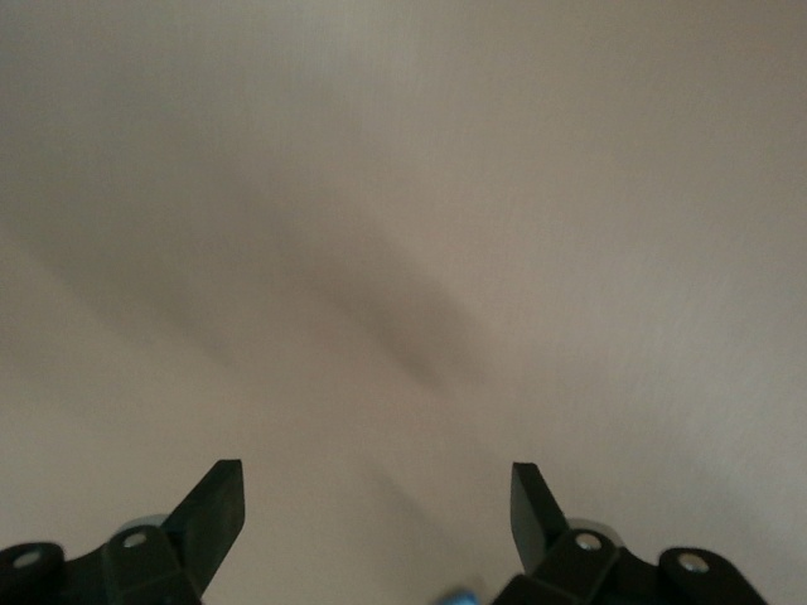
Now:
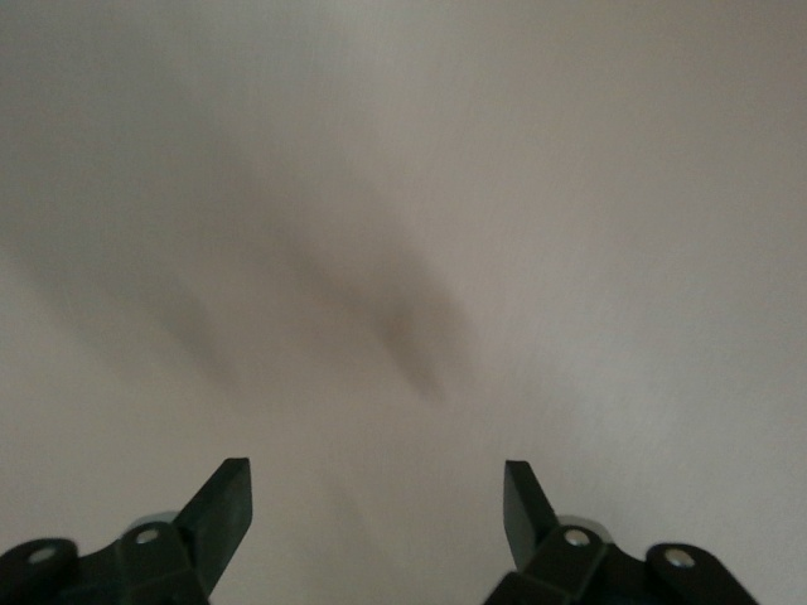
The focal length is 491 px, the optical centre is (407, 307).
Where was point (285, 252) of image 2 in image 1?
[393, 409]
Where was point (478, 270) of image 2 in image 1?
[569, 403]
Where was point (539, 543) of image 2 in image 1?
on the gripper
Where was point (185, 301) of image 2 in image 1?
[314, 460]
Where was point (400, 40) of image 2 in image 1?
[467, 219]
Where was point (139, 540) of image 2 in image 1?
on the gripper
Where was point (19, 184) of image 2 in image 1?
[170, 382]
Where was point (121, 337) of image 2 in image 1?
[265, 494]
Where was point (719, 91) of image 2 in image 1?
[778, 210]
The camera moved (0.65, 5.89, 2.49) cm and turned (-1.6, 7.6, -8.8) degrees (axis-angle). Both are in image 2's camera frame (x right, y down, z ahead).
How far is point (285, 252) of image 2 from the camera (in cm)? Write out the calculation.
Match in image 1: (393, 409)
Lens distortion: small
With the camera's turn undone = (393, 409) rotated by (1.6, -7.6, 8.8) degrees = (313, 388)
Disparity in y = 388 − 252 = 136 px
Pixels from centre = 388 − 307 = 81 px
Depth = (focal length × move down − pixels from centre × move ahead) / disparity = (491 × 5.89 − 81 × 2.49) / 136 = (2891.99 − 201.69) / 136 = 2690.3 / 136 = 19.8 cm
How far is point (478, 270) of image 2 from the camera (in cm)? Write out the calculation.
Match in image 1: (569, 403)
Lens distortion: small
With the camera's turn undone = (569, 403) rotated by (1.6, -7.6, 8.8) degrees = (484, 404)
Disparity in y = 404 − 270 = 134 px
Pixels from centre = 404 − 307 = 97 px
Depth = (focal length × move down − pixels from centre × move ahead) / disparity = (491 × 5.89 − 97 × 2.49) / 134 = (2891.99 − 241.53) / 134 = 2650.46 / 134 = 19.8 cm
